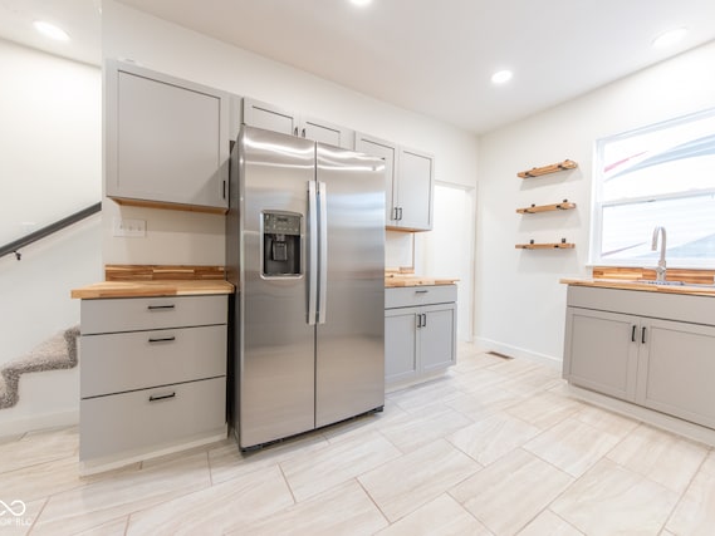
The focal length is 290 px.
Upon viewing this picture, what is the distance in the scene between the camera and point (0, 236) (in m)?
2.46

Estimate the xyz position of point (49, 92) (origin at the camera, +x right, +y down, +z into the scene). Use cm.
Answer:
(-254, -146, 258)

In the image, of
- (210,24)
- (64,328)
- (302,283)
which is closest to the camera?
(302,283)

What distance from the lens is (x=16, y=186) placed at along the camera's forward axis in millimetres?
2499

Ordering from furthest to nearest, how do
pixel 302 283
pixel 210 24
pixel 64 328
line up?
pixel 64 328 → pixel 210 24 → pixel 302 283

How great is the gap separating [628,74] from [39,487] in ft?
16.2

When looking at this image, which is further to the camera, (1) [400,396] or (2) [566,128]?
(2) [566,128]

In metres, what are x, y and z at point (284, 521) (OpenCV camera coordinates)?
(-0.31, 1.09, 1.27)

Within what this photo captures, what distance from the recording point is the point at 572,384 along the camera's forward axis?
234cm

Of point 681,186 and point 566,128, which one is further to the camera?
point 566,128

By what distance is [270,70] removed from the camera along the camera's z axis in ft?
8.36

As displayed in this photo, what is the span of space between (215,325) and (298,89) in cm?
217

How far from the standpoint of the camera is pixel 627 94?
2.48 meters

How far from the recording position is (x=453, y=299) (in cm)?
269

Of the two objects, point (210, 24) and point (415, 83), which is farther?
point (415, 83)

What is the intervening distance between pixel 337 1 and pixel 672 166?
2.98 m

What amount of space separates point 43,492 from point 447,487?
1932 millimetres

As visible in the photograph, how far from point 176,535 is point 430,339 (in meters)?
1.99

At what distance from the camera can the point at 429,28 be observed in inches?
81.9

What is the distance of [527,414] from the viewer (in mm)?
2074

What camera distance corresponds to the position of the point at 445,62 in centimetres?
245

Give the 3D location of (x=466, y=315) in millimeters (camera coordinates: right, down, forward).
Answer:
(1516, 658, 3890)

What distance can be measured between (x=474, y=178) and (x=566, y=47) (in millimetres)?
1751
